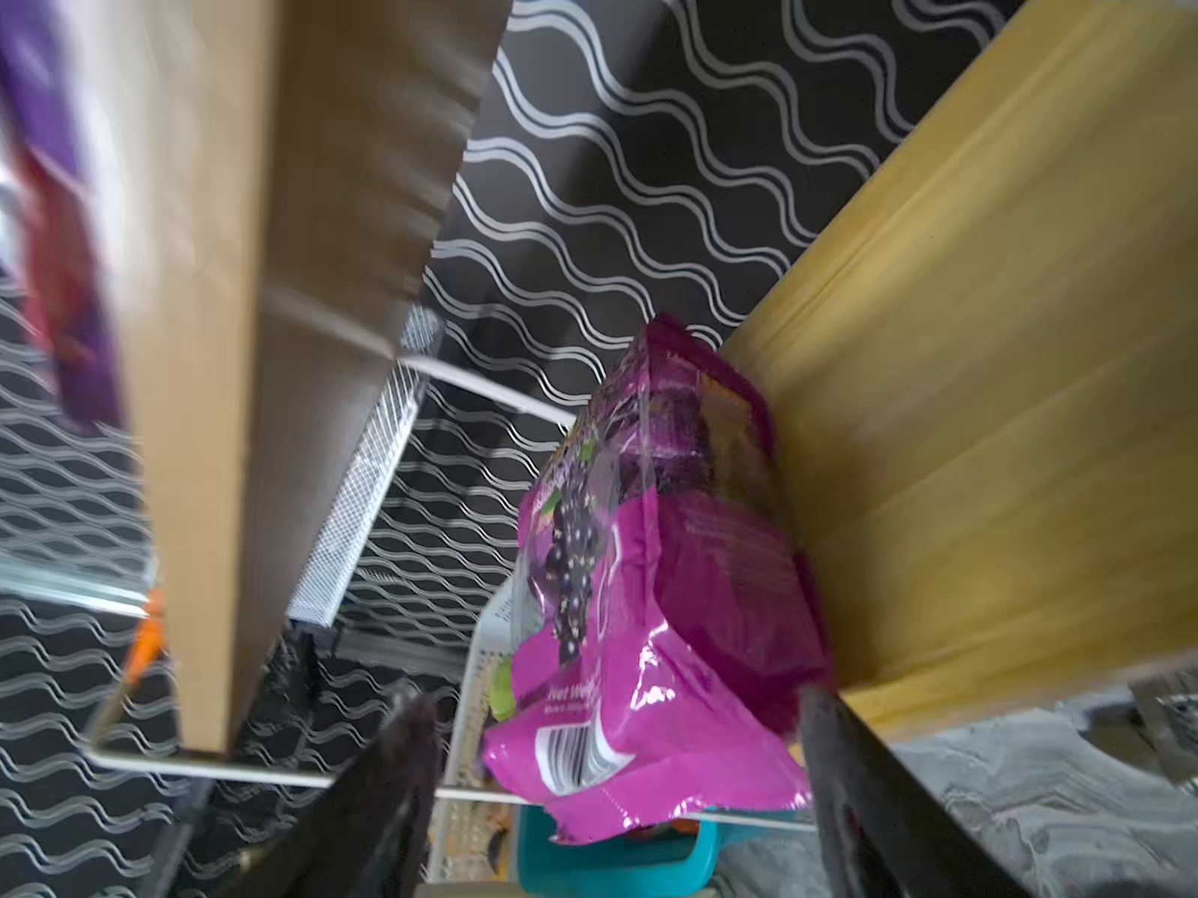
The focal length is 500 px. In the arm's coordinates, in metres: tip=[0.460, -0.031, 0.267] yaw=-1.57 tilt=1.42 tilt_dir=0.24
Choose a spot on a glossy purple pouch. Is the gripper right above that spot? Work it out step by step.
Glossy purple pouch: at (665, 668)
Spot straight below the gripper: (1196, 859)
Offset right in the image ≈ -0.015 m
Offset up in the image ≈ 0.020 m
Image right, in the arm's axes = (cos(yaw), sin(yaw)) = (cos(-1.57), sin(-1.57)) = (0.001, -1.000)
Image up, in the arm's axes = (-sin(yaw), cos(yaw)) = (1.000, 0.001)
Move = offset right · image right + offset up · image up = -0.015 · (0.001, -1.000) + 0.020 · (1.000, 0.001) = (0.020, 0.015) m
New position = tip + move = (0.460, -0.031) + (0.020, 0.015) = (0.480, -0.016) m
Length of the move = √(0.020² + 0.015²) = 0.025 m
Lined up (within 0.02 m)? 0.025 ≥ 0.02, so no
